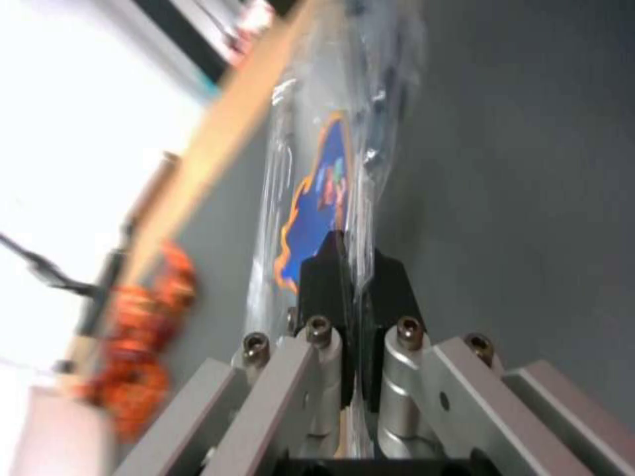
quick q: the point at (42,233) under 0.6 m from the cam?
No.
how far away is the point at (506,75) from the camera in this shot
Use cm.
16.6 cm.
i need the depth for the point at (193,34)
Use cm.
69.4 cm.
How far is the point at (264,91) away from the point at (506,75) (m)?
0.324 m.
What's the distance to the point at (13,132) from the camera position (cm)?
62.3 cm.
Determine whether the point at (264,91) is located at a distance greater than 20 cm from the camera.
Yes.
